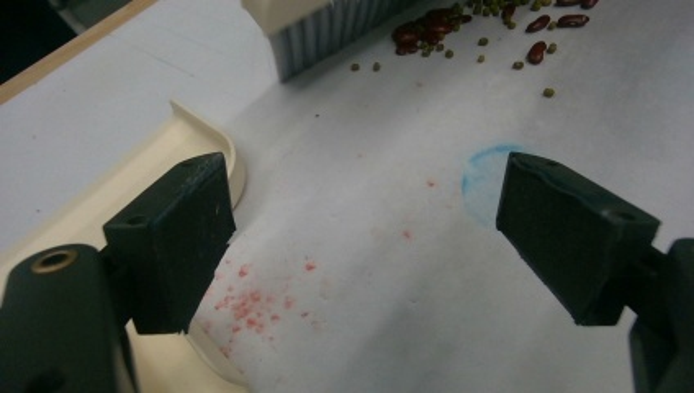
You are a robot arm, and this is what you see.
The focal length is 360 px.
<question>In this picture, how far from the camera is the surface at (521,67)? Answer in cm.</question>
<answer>19.9 centimetres, roughly.</answer>
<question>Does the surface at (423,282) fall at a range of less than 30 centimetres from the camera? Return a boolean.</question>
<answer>true</answer>
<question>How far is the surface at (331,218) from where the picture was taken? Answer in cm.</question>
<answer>Approximately 17.2 centimetres.</answer>
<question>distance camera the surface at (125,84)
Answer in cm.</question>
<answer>Approximately 28.6 centimetres.</answer>
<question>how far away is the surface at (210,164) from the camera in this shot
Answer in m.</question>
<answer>0.097 metres.</answer>
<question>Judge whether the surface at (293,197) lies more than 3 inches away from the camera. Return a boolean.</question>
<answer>true</answer>
